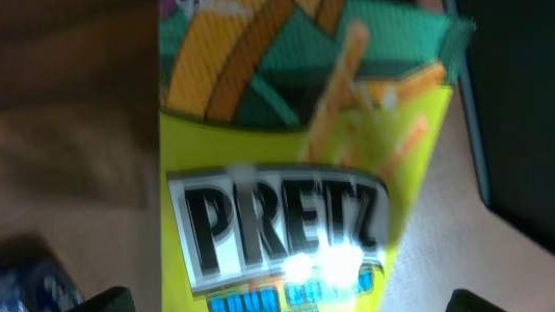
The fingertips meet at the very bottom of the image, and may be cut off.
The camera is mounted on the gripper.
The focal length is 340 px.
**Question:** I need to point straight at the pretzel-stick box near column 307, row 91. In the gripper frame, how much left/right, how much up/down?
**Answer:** right by 0.2 in / up by 2.2 in

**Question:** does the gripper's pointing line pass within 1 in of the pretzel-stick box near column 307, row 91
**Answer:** no

